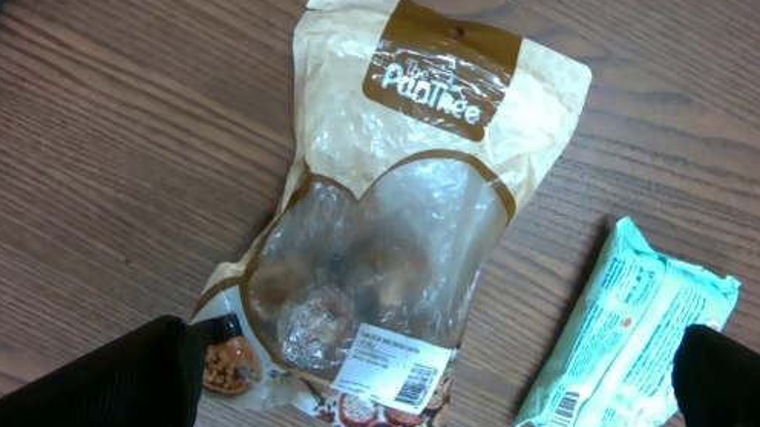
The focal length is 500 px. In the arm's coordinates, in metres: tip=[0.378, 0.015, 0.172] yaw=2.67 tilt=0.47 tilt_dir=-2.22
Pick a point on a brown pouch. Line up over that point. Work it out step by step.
Brown pouch: pixel (402, 201)
Going straight down, the gripper lands at: (403, 242)
Gap right in the picture ≈ -0.001 m
Gap up in the picture ≈ 0.020 m
Picture right, in the arm's axes = (cos(yaw), sin(yaw)) = (cos(2.67), sin(2.67)) = (-0.891, 0.454)
Picture up, in the arm's axes = (-sin(yaw), cos(yaw)) = (-0.454, -0.891)
Move = gap right × picture right + gap up × picture up = -0.001 × (-0.891, 0.454) + 0.020 × (-0.454, -0.891) = (-0.008, -0.018) m
Goal = tip + move = (0.378, 0.015) + (-0.008, -0.018) = (0.370, -0.003) m
Distance to move = √((-0.008)² + (-0.018)²) = 0.01970 m
Already lined up (within 0.02 m)? 0.01970 < 0.02, so yes
